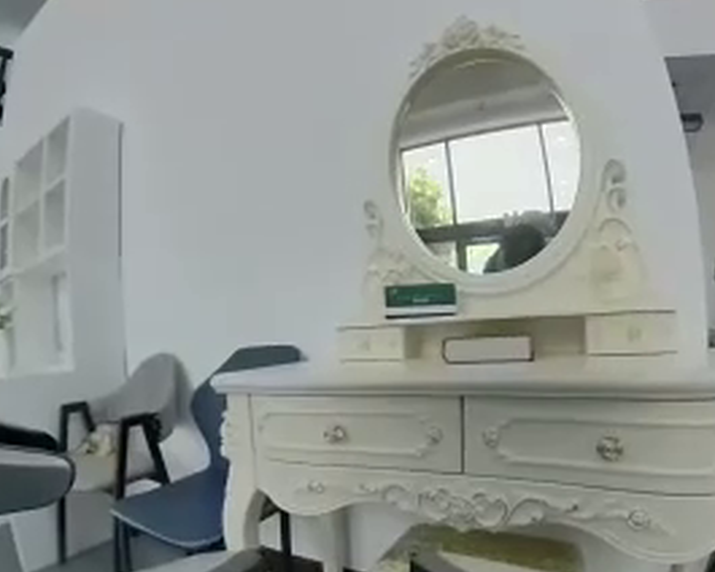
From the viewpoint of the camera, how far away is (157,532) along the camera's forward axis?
0.719 metres

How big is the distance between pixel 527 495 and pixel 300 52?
1251 millimetres

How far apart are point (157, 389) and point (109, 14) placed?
1927mm

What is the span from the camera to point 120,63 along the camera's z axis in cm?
161.4

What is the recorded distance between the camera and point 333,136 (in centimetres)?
108.1

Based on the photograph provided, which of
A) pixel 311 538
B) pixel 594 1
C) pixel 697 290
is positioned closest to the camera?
pixel 697 290

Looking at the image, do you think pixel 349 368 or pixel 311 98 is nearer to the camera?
pixel 349 368

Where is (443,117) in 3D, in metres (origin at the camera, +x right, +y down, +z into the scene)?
(0.208, -0.411, 0.966)

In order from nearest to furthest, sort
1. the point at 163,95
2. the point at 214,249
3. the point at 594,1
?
the point at 594,1, the point at 214,249, the point at 163,95

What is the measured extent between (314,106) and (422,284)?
2.034 feet

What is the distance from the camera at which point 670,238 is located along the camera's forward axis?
720mm

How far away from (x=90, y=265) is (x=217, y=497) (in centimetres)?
105.0

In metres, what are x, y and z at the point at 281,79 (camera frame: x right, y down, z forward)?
(-0.220, -0.626, 1.176)

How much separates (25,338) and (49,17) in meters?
2.212

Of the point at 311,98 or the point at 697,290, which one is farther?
the point at 311,98

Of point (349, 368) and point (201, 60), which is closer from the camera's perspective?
point (349, 368)

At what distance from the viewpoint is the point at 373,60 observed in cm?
104.4

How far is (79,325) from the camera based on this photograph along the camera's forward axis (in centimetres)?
135.3

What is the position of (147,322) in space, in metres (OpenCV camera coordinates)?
(-0.771, 0.119, 1.385)

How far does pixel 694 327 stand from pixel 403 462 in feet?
2.104

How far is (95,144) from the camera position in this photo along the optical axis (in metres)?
1.471

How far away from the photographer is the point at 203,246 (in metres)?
1.270

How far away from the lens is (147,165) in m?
1.441
